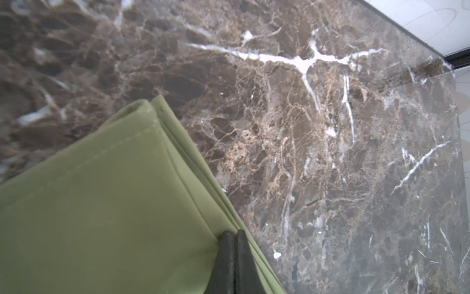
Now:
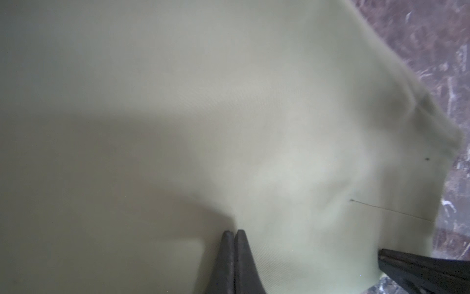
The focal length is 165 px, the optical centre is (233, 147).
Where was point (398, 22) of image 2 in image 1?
[361, 253]
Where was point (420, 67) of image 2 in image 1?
[385, 280]
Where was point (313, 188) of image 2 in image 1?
out of view
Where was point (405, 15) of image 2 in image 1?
[368, 241]
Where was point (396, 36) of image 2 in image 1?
[360, 269]
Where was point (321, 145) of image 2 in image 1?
out of view
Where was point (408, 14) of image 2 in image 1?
[371, 237]
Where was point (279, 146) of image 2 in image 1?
out of view
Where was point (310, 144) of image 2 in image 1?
out of view
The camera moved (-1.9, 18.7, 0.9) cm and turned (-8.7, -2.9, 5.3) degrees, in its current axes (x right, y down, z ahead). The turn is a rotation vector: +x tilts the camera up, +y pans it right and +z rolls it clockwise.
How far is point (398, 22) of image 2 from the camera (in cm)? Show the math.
Match in image 1: (361, 253)
Lens distortion: small, but non-square pixels can throw off triangulation
Depth ≈ 17.2 cm
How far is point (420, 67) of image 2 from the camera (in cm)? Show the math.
Match in image 1: (385, 280)
Lens distortion: small, but non-square pixels can throw off triangulation
Depth ≈ 19.3 cm
